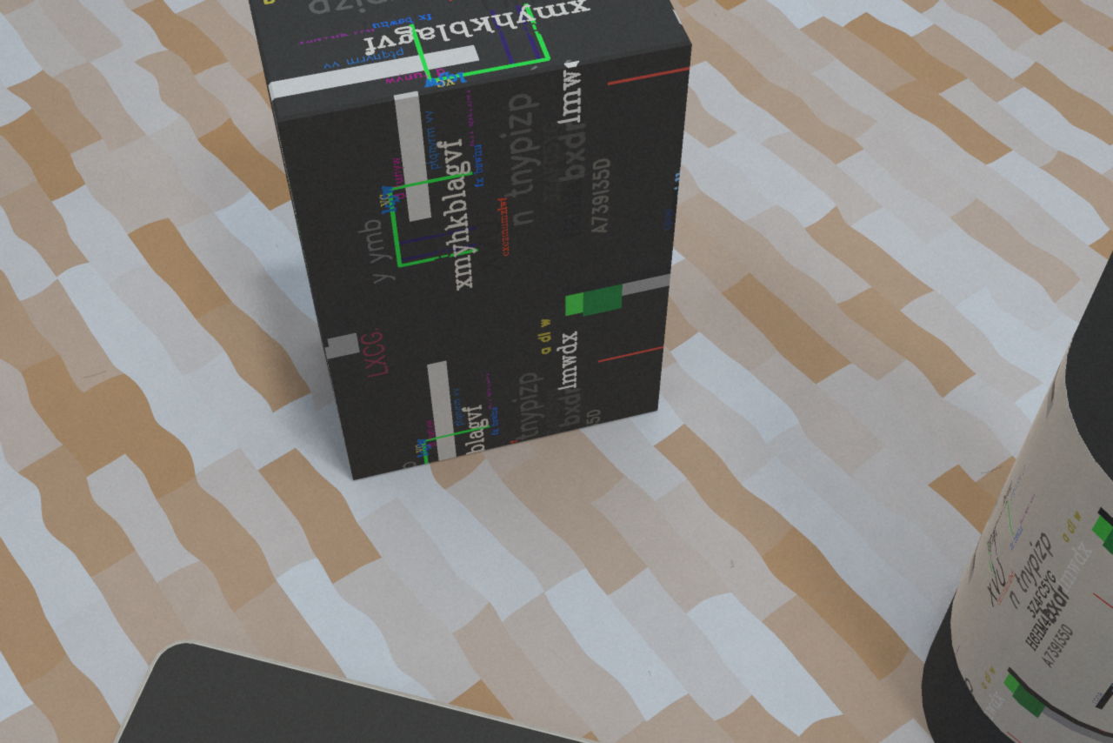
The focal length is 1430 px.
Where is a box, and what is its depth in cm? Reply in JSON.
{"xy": [481, 210], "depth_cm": 38.1}
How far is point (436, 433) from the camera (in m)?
0.455
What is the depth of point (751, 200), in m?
0.539
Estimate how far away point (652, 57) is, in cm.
35.5
